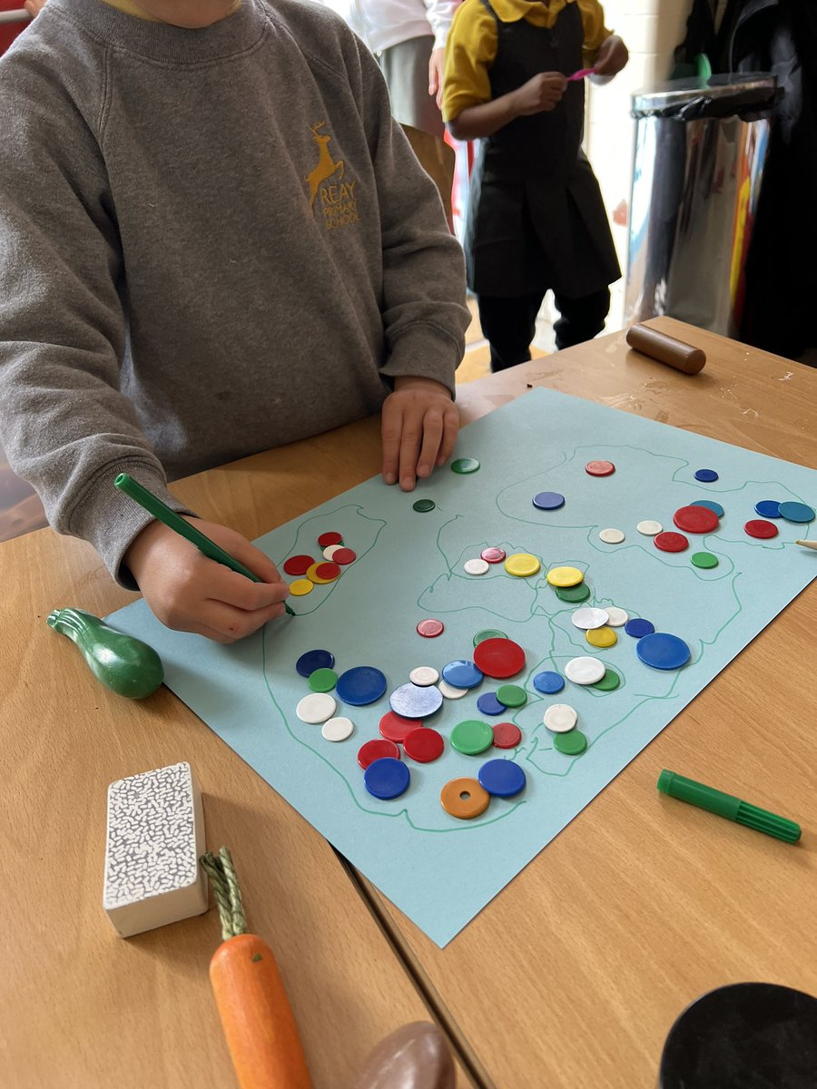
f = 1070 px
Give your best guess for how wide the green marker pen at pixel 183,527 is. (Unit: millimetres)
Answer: 11 millimetres
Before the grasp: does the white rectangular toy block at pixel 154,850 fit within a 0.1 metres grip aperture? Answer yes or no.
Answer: Yes
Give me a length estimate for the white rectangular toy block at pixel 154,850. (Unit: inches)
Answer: 3.4 inches
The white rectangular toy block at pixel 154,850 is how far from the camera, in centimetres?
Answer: 55.2 centimetres
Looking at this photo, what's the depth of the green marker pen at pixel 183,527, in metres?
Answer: 0.699 metres
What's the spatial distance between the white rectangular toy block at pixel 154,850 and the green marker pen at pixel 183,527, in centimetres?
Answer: 22.4 centimetres
